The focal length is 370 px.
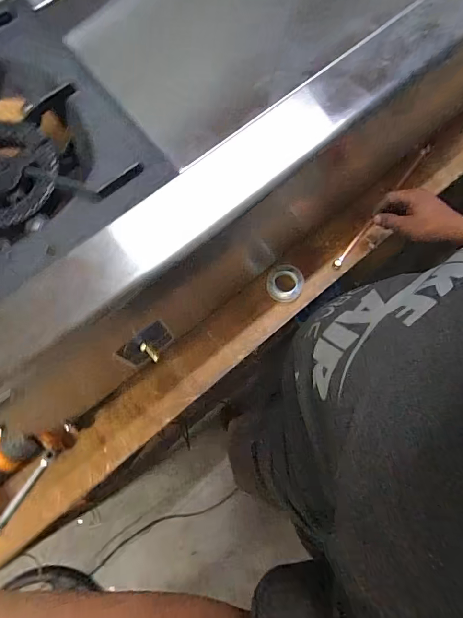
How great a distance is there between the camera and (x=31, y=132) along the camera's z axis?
426mm

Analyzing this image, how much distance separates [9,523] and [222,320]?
0.45 meters

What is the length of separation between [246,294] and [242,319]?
45 millimetres

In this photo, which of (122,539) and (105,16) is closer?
(105,16)

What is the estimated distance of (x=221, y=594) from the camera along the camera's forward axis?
1.19 metres

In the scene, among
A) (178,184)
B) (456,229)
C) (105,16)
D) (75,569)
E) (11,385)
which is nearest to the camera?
(11,385)

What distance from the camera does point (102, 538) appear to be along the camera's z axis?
128.6 cm

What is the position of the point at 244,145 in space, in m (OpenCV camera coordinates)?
(0.013, -0.173, 0.396)

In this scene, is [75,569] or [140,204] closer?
[140,204]

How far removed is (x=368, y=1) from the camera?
0.44 meters

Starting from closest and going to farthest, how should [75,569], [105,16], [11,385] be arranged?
[11,385]
[105,16]
[75,569]

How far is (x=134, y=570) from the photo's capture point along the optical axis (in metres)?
1.24

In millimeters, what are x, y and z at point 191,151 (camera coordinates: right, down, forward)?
(-42, -167, 395)

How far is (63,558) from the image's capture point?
125.7cm

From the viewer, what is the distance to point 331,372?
0.30 meters

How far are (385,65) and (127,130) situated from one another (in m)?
0.29

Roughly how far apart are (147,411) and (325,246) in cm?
42.5

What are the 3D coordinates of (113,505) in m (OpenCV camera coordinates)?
(-0.418, 0.694, 1.318)

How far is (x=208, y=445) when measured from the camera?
1.30 meters

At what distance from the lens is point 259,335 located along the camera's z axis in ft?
2.09

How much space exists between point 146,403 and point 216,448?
787 mm

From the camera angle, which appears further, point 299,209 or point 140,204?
point 299,209

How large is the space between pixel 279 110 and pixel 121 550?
4.634 ft
